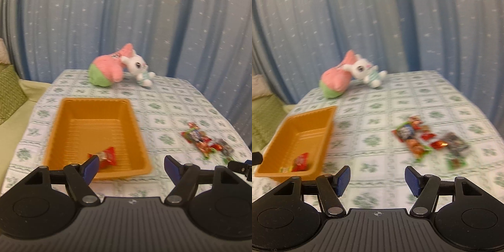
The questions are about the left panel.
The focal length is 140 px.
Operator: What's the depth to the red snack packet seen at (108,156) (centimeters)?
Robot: It's about 31.4 centimeters away.
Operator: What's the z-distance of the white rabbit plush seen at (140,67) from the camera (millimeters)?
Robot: It's about 619 millimeters away.
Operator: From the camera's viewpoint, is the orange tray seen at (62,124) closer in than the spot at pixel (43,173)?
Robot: No.
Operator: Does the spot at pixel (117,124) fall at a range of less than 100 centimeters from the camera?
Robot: Yes.
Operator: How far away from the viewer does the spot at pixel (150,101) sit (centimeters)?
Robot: It's 57.9 centimeters away.
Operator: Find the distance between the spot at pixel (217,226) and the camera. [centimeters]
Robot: It's roughly 3.7 centimeters from the lens.
